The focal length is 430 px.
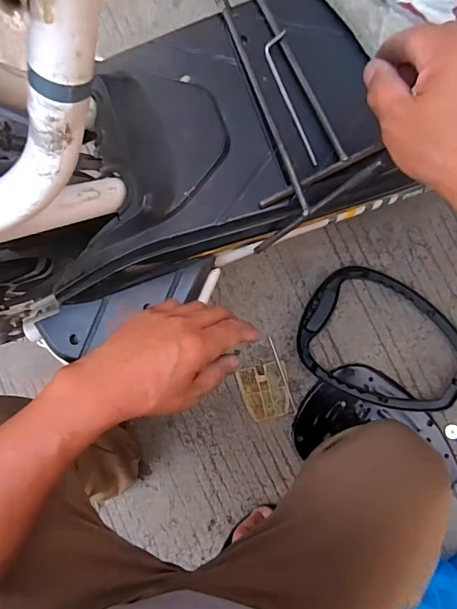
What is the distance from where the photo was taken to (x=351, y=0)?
46.3 centimetres

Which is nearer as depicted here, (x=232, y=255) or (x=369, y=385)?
(x=232, y=255)

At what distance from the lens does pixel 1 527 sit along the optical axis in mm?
311

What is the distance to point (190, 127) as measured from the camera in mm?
458

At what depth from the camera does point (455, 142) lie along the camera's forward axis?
11.08 inches

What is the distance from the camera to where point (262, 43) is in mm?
473

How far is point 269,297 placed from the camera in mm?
826

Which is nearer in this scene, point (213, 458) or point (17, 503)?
point (17, 503)

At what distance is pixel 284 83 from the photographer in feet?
1.548

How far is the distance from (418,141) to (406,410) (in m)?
0.589

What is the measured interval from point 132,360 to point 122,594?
0.299 metres

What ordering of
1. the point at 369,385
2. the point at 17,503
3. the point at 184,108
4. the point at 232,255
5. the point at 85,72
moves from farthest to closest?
the point at 369,385 > the point at 232,255 > the point at 184,108 > the point at 17,503 > the point at 85,72

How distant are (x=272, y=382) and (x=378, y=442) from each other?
27.5 centimetres

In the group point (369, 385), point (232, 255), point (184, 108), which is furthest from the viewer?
point (369, 385)

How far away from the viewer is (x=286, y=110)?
46.9 centimetres

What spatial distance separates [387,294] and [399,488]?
0.376 meters

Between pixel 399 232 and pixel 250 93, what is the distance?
460 mm

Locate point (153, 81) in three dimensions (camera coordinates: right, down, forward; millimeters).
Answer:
(-80, -236, 456)

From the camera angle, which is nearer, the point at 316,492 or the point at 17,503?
the point at 17,503

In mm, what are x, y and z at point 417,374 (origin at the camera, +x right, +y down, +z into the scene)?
(346, 129, 795)

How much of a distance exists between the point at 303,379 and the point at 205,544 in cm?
37.7

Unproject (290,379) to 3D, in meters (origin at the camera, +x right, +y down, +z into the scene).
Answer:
(0.118, 0.146, 0.820)

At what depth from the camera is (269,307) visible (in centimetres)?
82.7
